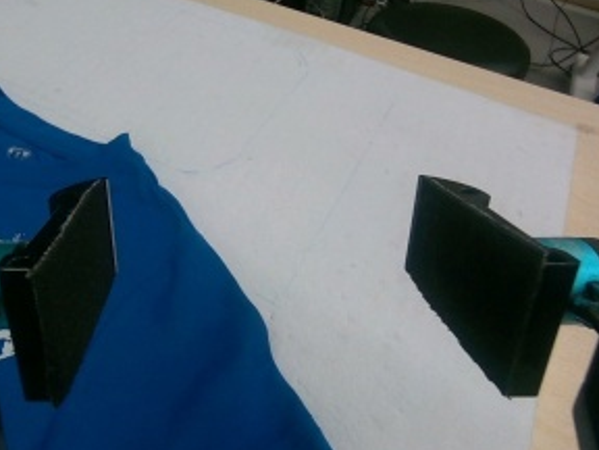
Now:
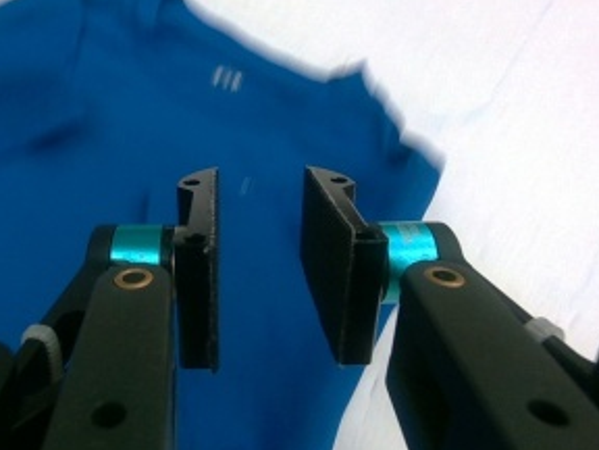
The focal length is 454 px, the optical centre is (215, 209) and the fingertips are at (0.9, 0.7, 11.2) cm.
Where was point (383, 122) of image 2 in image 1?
[141, 172]
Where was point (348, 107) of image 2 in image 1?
[113, 163]
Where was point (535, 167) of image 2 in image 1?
[266, 199]
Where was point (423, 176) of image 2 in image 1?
[179, 213]
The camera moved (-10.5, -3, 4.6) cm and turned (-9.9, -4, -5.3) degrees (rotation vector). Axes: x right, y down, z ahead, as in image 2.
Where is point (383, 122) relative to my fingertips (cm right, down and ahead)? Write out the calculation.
Match in image 1: (141, 172)
Lens distortion: small
With the camera's turn undone = (141, 172) rotated by (9.9, 4, 5.3) degrees = (179, 86)
Parallax in x = 179 - 383 = -204 px
Pixels from centre = 179 - 215 = -36 px
Depth = (focal length * move right - pixels from centre * move ahead) / parallax = (454 * (-10.5) - (-36) * 4.6) / (-204) = (-4767 - (-165.6)) / (-204) = -4601.4 / (-204) = 22.6 cm
Right of the camera = (x - centre x) * depth / focal length = (383 - 215) * 22.6 / 454 = 8.4 cm
Down from the camera = (y - centre y) * depth / focal length = (122 - 209) * 22.6 / 454 = -4.3 cm
From the fingertips = (right, down, depth) - fingertips = (8.4, -4.3, 22.6) - (0.9, 0.7, 11.2) = (7.5, -5.0, 11.4) cm
Between the fingers? no
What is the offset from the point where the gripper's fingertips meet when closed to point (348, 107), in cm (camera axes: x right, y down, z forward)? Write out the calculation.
Match in image 1: (113, 163)
Lens distortion: small
With the camera's turn undone = (113, 163) rotated by (9.9, 4, 5.3) degrees = (151, 75)
Parallax in x = 151 - 348 = -197 px
Pixels from centre = 151 - 215 = -64 px
Depth = (focal length * move right - pixels from centre * move ahead) / parallax = (454 * (-10.5) - (-64) * 4.6) / (-197) = (-4767 - (-294.4)) / (-197) = -4472.6 / (-197) = 22.7 cm
Right of the camera = (x - centre x) * depth / focal length = (348 - 215) * 22.7 / 454 = 6.6 cm
Down from the camera = (y - centre y) * depth / focal length = (107 - 209) * 22.7 / 454 = -5.1 cm
From the fingertips = (right, down, depth) - fingertips = (6.6, -5.1, 22.7) - (0.9, 0.7, 11.2) = (5.7, -5.8, 11.5) cm
Between the fingers? no
